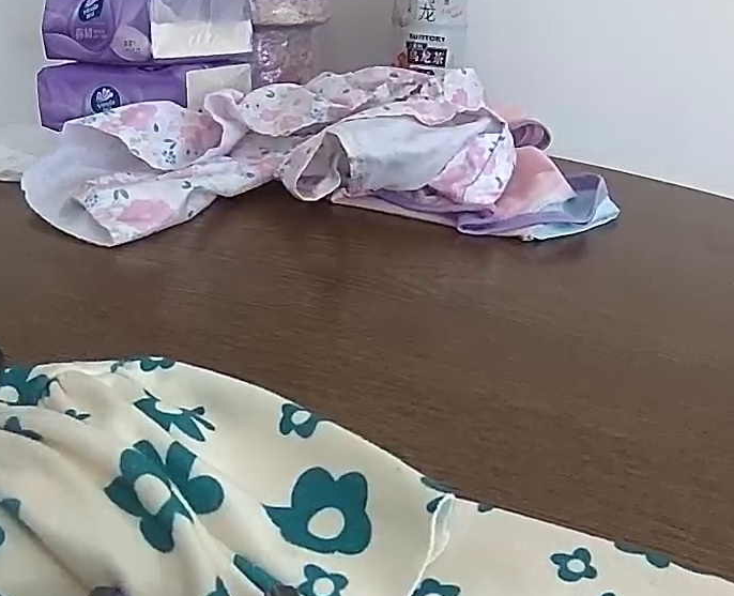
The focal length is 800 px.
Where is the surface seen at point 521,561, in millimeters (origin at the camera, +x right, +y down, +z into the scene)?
(40, 63, 189)

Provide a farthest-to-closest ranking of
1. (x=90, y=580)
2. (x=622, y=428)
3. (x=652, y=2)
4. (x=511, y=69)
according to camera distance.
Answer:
(x=511, y=69) > (x=652, y=2) > (x=622, y=428) > (x=90, y=580)

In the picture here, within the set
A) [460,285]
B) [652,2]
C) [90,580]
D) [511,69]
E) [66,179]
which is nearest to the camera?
[90,580]

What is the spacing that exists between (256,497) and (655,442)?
158 mm

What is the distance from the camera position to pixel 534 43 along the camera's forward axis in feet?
2.216

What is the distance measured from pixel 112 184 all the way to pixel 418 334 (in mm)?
204

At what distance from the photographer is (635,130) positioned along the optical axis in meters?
0.671

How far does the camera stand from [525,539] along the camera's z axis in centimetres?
19.4

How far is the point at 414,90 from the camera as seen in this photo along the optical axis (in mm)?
547

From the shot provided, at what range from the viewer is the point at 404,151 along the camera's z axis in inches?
17.44

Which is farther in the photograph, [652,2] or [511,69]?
[511,69]

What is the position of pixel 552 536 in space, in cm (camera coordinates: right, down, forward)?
(4.9, 5.9, 19.6)

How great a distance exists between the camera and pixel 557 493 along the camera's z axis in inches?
9.52

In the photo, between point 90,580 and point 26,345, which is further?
point 26,345

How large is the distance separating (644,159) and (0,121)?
29.61 inches

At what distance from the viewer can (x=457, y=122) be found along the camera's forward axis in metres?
0.473

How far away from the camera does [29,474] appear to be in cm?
16.6

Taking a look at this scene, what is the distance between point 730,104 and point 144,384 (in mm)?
599

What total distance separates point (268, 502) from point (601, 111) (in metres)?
0.580

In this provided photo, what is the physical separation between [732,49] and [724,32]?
0.015 m

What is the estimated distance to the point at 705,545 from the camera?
22.3 centimetres

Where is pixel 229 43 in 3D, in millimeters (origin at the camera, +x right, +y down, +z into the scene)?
(-94, -189, 562)

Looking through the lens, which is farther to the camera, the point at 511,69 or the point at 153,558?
the point at 511,69
